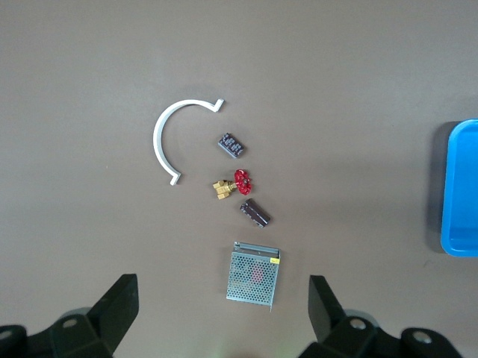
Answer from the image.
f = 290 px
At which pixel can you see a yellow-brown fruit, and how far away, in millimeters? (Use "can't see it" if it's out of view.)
can't see it

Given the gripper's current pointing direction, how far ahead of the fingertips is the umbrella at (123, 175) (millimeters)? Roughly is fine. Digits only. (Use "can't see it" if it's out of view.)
can't see it

At which pixel can you see a dark cylindrical capacitor, and how far away, in millimeters? (Use "can't see it" if it's out of view.)
(255, 212), 590 mm

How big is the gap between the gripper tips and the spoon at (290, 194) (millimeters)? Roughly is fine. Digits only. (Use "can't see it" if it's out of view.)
can't see it

